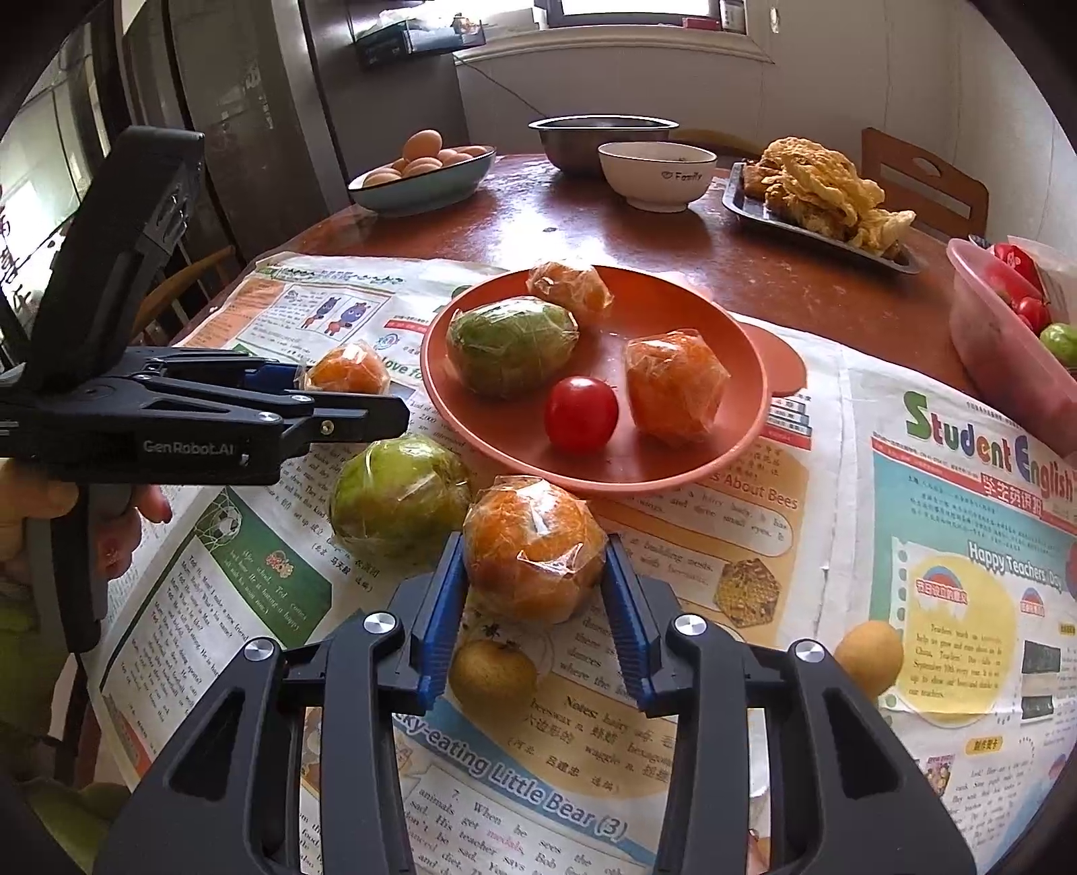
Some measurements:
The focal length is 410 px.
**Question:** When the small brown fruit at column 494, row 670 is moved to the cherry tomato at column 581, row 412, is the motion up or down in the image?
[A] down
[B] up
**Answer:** [B]

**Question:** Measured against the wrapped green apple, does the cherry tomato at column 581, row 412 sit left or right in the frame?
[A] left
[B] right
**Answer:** [B]

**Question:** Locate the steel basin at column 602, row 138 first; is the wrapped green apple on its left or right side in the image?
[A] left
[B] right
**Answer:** [A]

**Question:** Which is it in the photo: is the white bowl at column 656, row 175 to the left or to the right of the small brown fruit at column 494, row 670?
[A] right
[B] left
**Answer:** [A]

